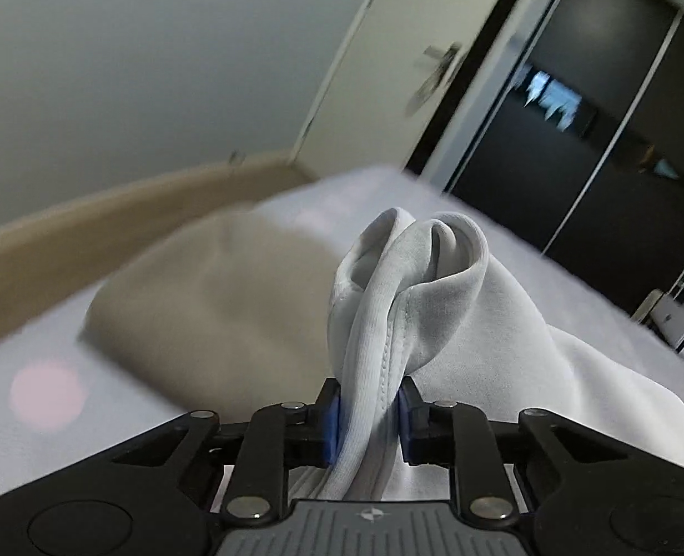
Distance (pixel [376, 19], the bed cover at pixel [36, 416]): 241 centimetres
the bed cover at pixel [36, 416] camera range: 27 centimetres
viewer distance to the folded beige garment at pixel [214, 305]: 39 centimetres
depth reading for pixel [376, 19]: 202 centimetres
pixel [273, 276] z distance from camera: 44 centimetres
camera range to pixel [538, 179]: 216 centimetres
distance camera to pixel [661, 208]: 192 centimetres
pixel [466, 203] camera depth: 235 centimetres
